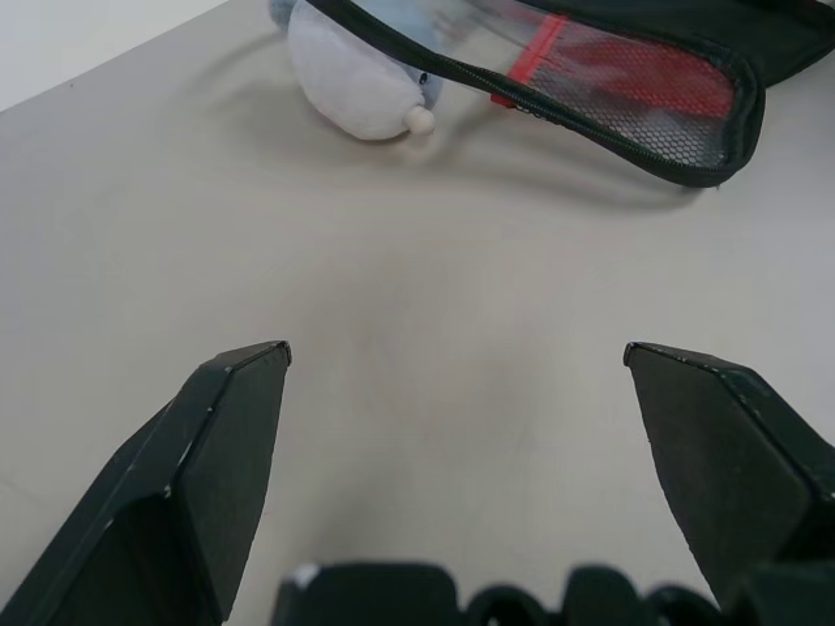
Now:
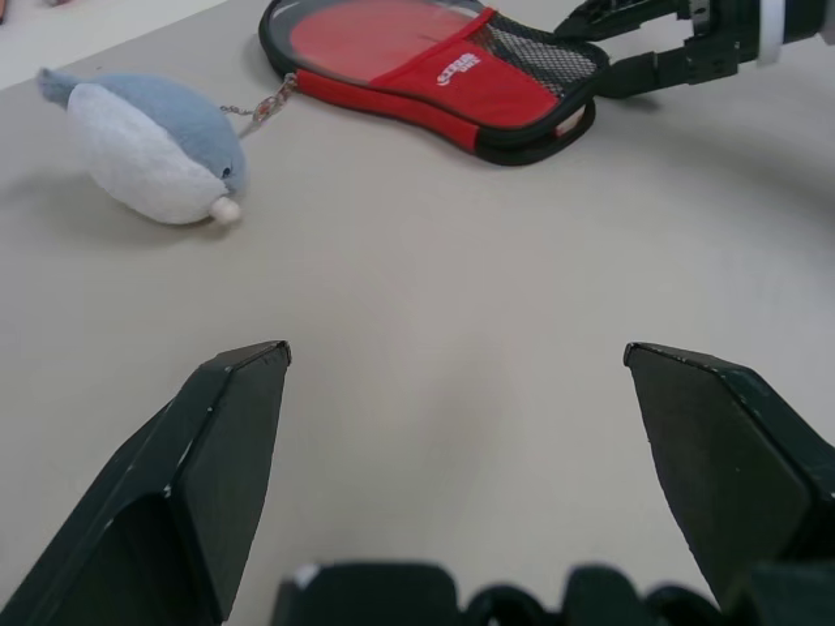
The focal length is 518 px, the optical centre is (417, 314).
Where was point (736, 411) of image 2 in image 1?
on the gripper
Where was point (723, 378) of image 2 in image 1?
on the gripper
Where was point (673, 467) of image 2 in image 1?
on the gripper
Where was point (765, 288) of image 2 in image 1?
out of view
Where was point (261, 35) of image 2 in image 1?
out of view
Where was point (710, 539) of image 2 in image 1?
on the gripper
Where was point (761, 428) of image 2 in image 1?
on the gripper
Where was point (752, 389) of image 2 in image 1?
on the gripper
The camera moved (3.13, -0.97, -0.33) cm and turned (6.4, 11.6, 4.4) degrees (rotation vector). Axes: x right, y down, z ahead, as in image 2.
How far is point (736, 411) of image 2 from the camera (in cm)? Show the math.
Same point in image 1: it moves with the camera, so can't triangulate
Depth by eye ≈ 7.0 cm
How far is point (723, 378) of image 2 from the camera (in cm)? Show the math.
Same point in image 1: it moves with the camera, so can't triangulate
Depth by eye ≈ 7.4 cm
